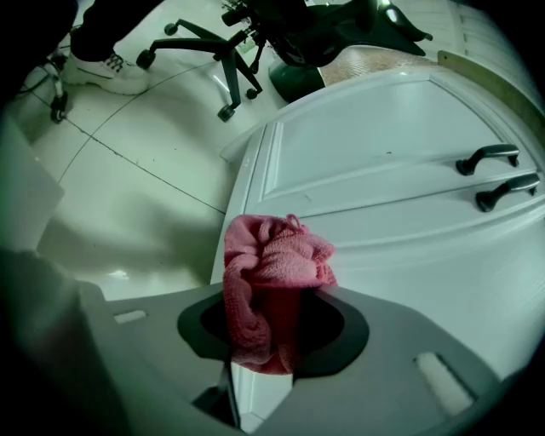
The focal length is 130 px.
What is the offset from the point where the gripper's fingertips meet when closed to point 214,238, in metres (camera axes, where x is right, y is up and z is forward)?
(-0.167, -0.018, 0.244)

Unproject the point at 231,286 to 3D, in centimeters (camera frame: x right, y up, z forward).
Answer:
(-2.6, -4.4, 7.1)

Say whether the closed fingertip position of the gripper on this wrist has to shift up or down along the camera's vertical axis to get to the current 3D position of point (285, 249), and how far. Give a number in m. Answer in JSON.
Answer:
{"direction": "up", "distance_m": 0.028}

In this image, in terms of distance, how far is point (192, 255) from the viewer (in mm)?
289

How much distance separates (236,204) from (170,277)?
24.2 centimetres

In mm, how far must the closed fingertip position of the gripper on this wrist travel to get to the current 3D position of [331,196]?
96

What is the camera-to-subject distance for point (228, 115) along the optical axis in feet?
1.408

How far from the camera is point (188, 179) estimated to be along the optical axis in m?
0.318

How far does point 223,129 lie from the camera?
17.63 inches

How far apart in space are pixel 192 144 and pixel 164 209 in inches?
8.83

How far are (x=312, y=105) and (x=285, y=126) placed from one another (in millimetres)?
77

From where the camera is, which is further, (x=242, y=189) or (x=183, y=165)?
(x=183, y=165)

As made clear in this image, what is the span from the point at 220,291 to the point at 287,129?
0.941 feet

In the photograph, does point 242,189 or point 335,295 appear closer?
point 335,295

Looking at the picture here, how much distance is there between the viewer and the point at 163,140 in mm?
261

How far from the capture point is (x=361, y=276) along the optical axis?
0.080 m

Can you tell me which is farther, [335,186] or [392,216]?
[335,186]

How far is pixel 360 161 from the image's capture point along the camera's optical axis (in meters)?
0.118

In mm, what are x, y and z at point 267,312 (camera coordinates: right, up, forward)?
(-4, -64, 72)

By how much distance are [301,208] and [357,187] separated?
59 mm

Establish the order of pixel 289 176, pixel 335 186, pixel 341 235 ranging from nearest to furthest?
pixel 341 235 < pixel 335 186 < pixel 289 176

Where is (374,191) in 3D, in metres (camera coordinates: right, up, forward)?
(0.088, 0.021, 0.096)

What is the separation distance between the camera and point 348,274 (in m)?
0.086

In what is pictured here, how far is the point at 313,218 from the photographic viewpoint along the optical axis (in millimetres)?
120

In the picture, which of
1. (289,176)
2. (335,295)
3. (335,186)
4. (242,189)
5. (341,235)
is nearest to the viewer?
(335,295)

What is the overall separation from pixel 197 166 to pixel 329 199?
0.388m

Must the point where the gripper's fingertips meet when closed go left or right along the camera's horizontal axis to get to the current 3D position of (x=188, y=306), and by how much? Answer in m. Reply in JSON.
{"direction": "left", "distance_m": 0.038}
